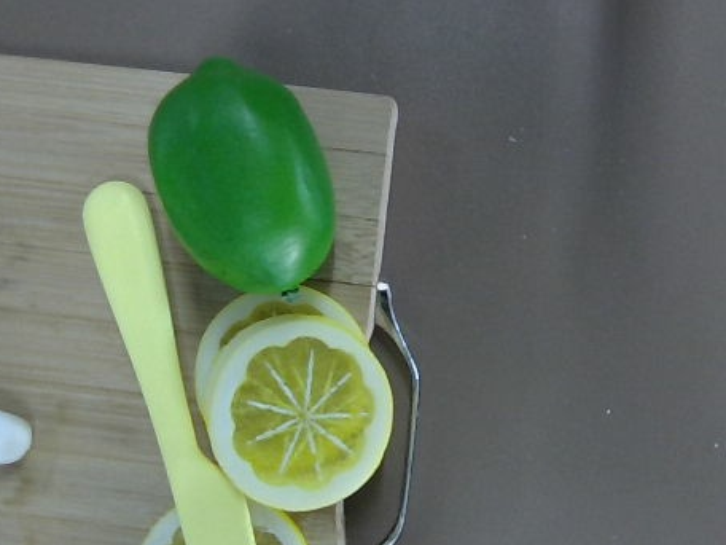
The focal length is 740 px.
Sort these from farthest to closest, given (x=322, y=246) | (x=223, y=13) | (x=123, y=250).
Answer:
(x=223, y=13), (x=123, y=250), (x=322, y=246)

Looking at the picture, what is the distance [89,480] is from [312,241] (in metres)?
0.11

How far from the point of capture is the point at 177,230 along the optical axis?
0.696 feet

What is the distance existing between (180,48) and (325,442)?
0.15 meters

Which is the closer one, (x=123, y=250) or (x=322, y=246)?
(x=322, y=246)

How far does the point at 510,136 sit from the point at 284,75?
84 mm

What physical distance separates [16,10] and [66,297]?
0.11 m

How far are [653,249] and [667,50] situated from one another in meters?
0.07

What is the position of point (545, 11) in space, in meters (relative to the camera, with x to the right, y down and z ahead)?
(0.065, -0.093, 0.262)

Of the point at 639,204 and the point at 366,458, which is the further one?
the point at 639,204

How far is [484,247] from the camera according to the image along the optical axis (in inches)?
10.21

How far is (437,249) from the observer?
26.0cm

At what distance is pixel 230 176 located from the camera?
20.5cm

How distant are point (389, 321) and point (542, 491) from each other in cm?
8.0

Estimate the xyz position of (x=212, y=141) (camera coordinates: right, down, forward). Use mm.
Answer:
(-41, -36, 206)

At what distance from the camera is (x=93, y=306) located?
252mm

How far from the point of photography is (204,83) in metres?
0.21

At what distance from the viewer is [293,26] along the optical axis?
0.876 ft

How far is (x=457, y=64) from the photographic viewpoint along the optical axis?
263 millimetres

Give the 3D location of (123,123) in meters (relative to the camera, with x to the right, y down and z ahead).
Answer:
(-0.081, -0.051, 0.255)

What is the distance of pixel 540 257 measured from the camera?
0.26m

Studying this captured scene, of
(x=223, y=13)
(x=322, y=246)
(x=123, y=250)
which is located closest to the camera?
(x=322, y=246)

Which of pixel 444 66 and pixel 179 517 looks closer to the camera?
pixel 179 517
